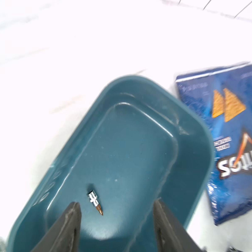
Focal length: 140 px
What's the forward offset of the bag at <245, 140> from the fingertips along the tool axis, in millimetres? The bag at <245, 140> is 140 mm ahead.
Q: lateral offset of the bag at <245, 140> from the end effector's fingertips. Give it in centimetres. Maybe 22.8 cm right.
